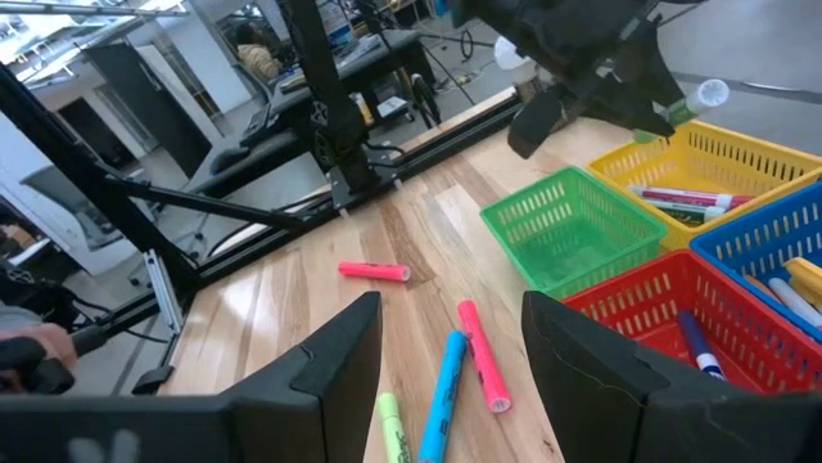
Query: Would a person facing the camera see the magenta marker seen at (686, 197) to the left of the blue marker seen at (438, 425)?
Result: yes
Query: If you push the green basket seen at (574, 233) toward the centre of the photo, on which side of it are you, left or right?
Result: right
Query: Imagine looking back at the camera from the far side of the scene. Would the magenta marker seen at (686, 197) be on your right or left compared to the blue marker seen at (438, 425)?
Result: left
